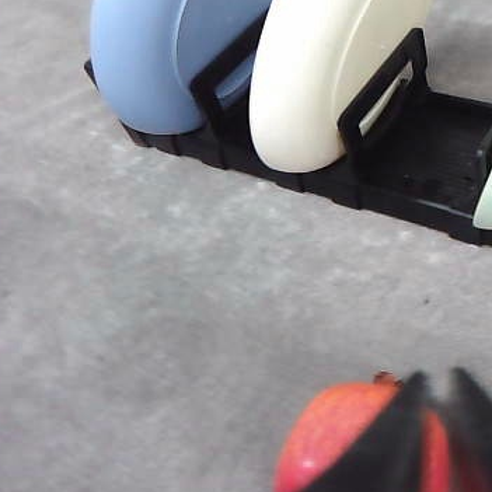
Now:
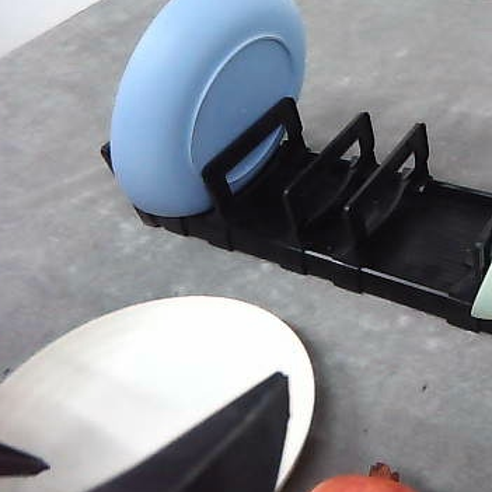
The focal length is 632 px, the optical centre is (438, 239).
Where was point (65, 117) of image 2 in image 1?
[48, 37]
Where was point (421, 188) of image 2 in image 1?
[420, 100]
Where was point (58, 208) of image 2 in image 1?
[46, 130]
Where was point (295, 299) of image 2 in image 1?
[293, 217]
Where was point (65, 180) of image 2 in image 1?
[52, 102]
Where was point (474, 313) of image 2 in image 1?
[475, 223]
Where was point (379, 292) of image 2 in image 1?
[378, 208]
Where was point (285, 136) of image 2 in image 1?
hidden
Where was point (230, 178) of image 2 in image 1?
[220, 93]
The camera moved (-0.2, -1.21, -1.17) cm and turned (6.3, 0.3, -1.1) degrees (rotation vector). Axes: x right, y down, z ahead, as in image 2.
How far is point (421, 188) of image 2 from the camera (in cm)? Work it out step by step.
Match in image 1: (420, 100)
Lens distortion: small
Without the rotation = (420, 100) rotated by (-6.3, -0.3, 1.1) degrees = (419, 171)
Parallax in y = 171 − 188 = -17 px
Pixels from centre = 171 − 239 = -68 px
Depth = (focal length × move down − pixels from centre × move ahead) / parallax = (632 × (-1.21) − (-68) × (-1.17)) / (-17) = (-764.72 − 79.56) / (-17) = -844.28 / (-17) = 49.7 cm
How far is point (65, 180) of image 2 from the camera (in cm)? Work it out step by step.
Match in image 1: (52, 102)
Lens distortion: small
Without the rotation = (52, 102) rotated by (-6.3, -0.3, 1.1) degrees = (56, 166)
Parallax in y = 166 − 180 = -14 px
Pixels from centre = 166 − 239 = -73 px
Depth = (focal length × move down − pixels from centre × move ahead) / parallax = (632 × (-1.21) − (-73) × (-1.17)) / (-14) = (-764.72 − 85.41) / (-14) = -850.13 / (-14) = 60.7 cm
